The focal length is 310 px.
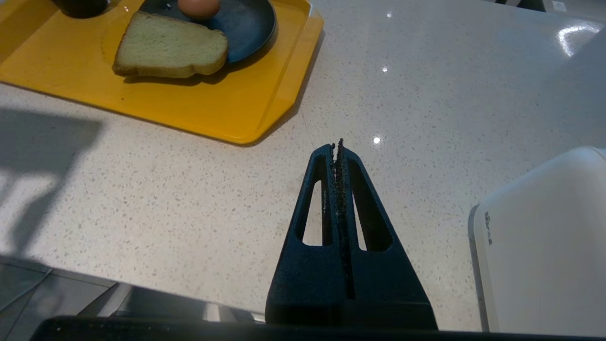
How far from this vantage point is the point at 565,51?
0.478m

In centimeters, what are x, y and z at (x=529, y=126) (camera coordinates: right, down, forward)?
(30.4, -6.1, 40.8)

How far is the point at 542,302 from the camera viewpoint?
237 mm

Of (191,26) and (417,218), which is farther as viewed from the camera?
(191,26)

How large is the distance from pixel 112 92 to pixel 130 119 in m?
0.051

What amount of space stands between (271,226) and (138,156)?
17.1cm

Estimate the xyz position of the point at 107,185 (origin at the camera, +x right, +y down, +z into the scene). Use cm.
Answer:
(-21.1, 1.5, 32.4)

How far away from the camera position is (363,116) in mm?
390

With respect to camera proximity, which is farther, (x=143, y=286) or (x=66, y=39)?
(x=66, y=39)

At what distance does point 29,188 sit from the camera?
0.315 metres

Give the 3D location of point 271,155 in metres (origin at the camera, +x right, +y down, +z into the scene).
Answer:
(-0.038, -0.019, 0.355)

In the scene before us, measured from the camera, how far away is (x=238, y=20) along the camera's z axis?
47.0cm

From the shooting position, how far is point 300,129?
374 millimetres

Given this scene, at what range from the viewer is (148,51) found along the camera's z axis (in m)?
0.371

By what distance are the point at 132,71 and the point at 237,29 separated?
167 mm

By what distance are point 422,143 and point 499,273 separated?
167 millimetres

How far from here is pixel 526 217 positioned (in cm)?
26.1

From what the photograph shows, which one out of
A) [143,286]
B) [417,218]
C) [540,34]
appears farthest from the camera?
[540,34]

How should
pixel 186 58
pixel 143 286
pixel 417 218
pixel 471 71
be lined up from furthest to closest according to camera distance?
pixel 471 71
pixel 186 58
pixel 417 218
pixel 143 286

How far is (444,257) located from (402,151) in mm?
129

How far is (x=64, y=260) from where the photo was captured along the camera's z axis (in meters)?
0.288

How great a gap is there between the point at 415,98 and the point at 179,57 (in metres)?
0.310

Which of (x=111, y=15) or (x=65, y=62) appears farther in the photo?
(x=111, y=15)
